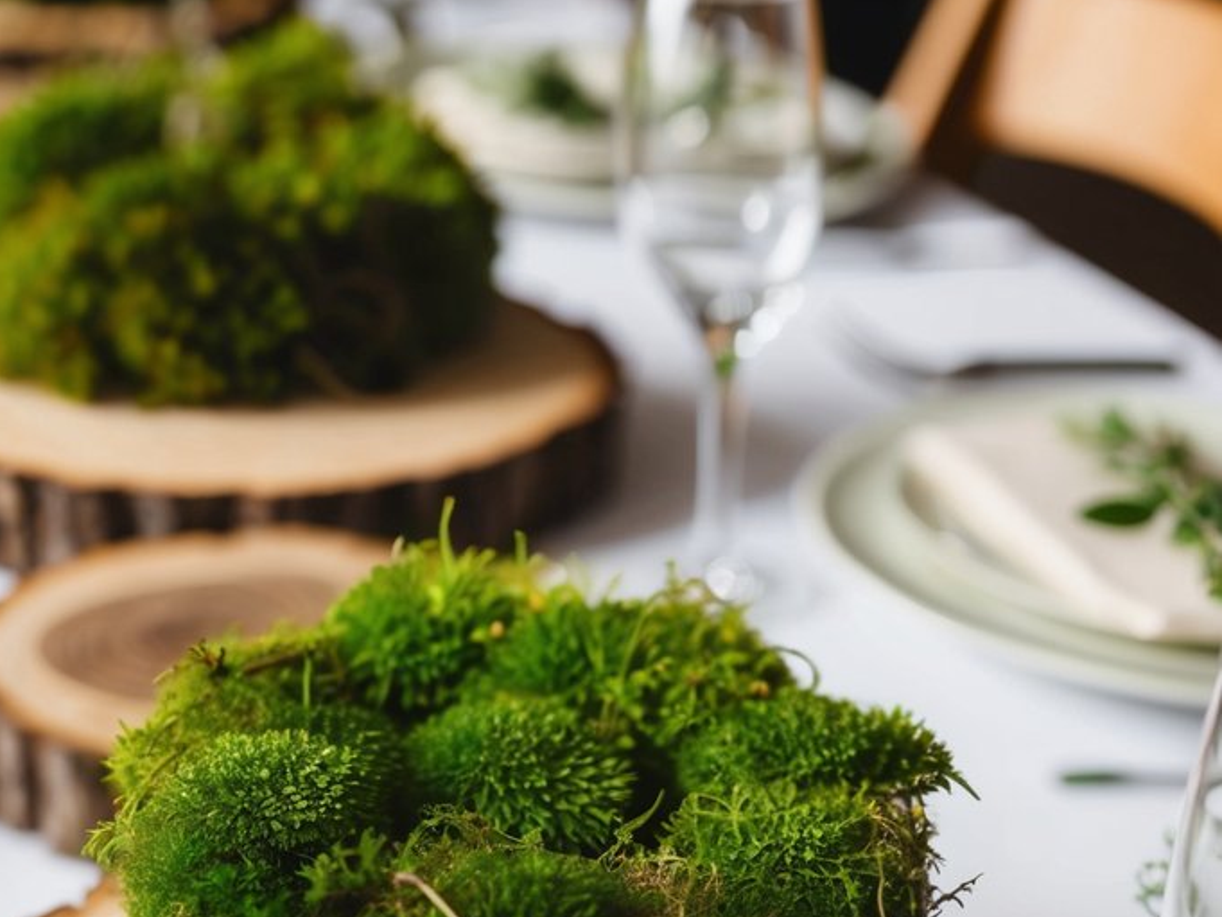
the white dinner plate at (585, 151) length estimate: 0.8ft
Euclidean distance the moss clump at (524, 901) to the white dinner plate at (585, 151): 2.9ft
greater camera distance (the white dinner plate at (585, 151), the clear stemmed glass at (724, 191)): the white dinner plate
